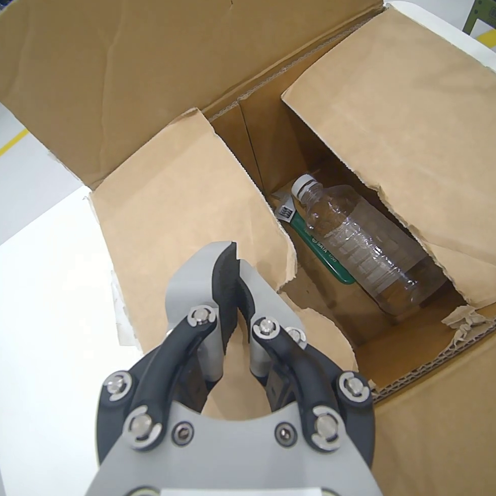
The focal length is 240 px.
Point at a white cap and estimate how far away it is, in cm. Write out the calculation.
Location: (304, 180)
Edge pixels: (292, 194), (311, 176)
Apparent span = √((311 - 292)² + (194 - 176)²) = 26 px
Real span ≈ 3.0 cm
Depth = focal length · real span / apparent span = 240 · 3.0 / 26 = 27.7 cm
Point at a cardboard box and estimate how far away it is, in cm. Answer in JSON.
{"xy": [466, 162], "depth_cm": 13.1}
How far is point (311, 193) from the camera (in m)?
0.276
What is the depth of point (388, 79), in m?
0.163
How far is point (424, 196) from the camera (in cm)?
13.4
